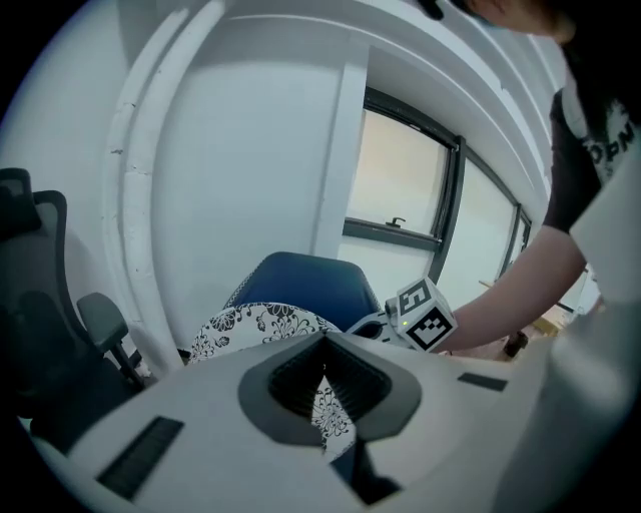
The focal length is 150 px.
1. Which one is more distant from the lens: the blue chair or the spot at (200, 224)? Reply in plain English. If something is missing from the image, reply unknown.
The spot at (200, 224).
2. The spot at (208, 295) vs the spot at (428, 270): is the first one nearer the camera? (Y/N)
Y.
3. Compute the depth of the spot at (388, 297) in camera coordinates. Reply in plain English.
It's 1.107 metres away.
